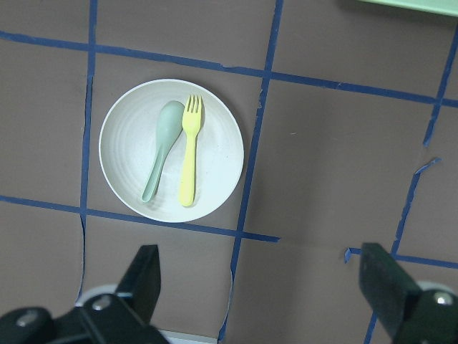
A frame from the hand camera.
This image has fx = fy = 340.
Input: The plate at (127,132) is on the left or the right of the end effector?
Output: left
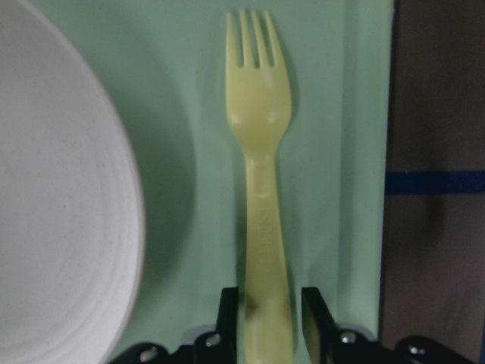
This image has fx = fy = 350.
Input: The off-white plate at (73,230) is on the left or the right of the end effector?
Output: left
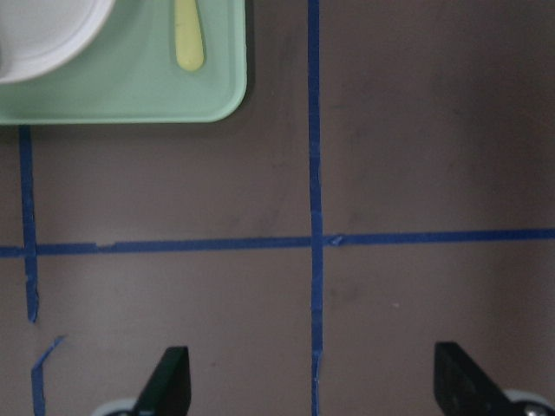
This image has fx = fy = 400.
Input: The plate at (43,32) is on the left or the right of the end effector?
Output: left
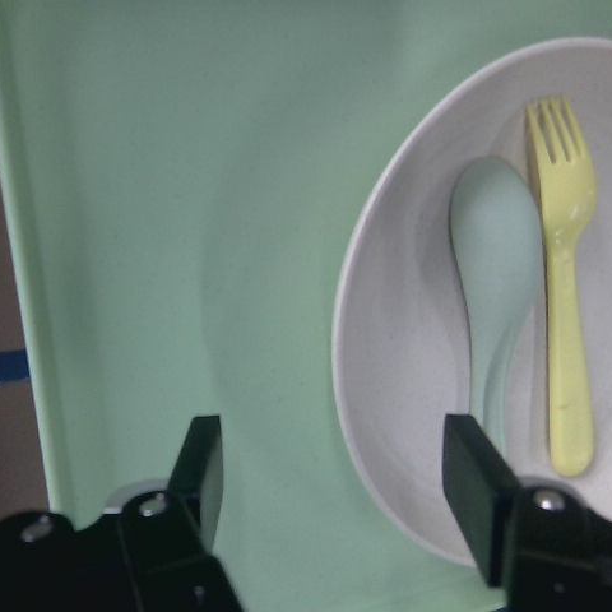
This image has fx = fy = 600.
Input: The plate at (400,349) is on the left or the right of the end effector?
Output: right
